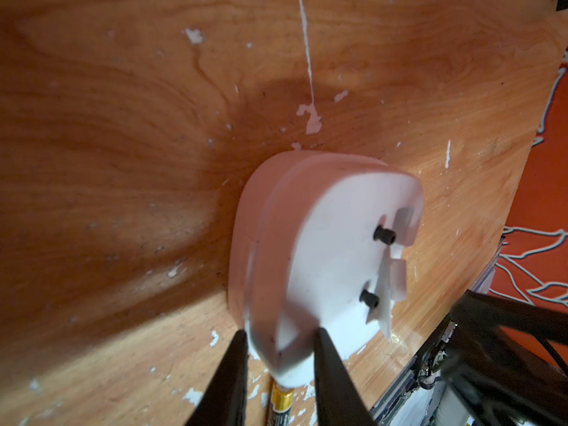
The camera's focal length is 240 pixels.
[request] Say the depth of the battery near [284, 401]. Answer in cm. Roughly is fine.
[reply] About 15 centimetres.
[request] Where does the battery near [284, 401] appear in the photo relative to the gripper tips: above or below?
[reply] Below.
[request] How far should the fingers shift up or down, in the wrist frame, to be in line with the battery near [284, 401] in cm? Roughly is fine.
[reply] 8 centimetres down.
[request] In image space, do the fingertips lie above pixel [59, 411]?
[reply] Yes.
